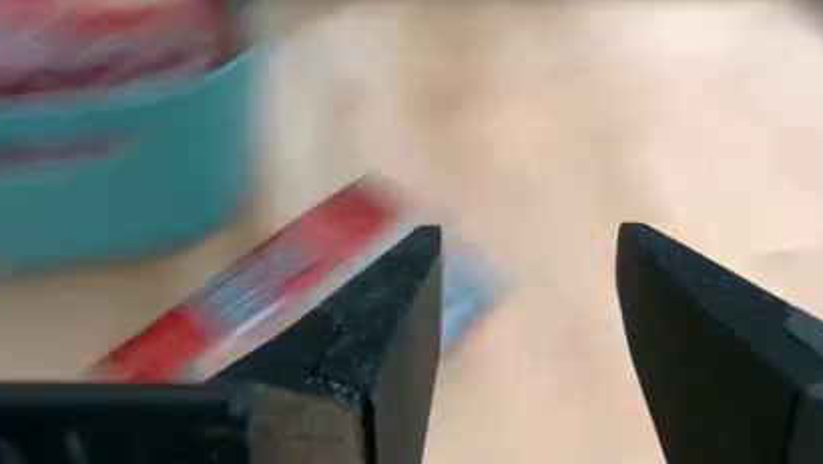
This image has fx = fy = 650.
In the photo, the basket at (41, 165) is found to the left of the gripper.
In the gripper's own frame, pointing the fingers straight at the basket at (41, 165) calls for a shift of 17.8 cm to the left and 4.3 cm down.
